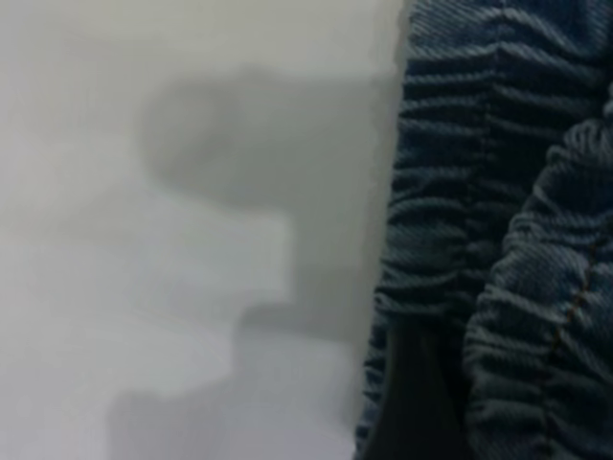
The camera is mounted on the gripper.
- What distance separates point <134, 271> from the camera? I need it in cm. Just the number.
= 13.6
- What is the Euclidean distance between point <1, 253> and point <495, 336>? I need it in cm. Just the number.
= 11.0
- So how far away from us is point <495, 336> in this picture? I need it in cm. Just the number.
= 11.8
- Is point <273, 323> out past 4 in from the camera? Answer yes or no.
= yes
